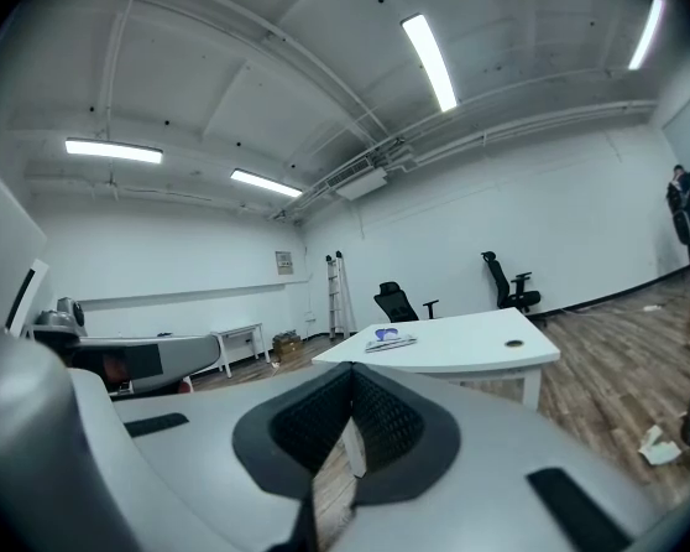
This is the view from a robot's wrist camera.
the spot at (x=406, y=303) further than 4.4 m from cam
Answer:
No
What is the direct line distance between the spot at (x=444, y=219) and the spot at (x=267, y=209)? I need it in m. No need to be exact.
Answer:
Approximately 3.37 m.
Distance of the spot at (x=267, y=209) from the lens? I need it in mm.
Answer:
It's roughly 3640 mm from the lens.
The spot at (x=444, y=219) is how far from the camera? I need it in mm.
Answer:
2718 mm or so.
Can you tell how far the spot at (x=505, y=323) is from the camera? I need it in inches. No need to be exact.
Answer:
24 in.
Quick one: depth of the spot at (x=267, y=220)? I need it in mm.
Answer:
Roughly 4015 mm.
